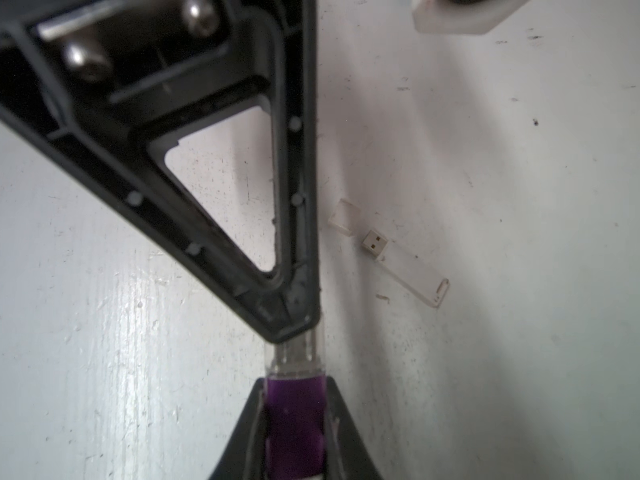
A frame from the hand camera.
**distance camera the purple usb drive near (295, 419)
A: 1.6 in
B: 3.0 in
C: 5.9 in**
B

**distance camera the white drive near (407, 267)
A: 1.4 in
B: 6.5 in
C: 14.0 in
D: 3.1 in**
B

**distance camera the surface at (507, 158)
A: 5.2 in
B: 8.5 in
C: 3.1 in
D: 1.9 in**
B

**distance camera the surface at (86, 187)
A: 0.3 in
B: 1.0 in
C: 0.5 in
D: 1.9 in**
D

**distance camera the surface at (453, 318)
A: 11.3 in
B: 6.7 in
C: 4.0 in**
B

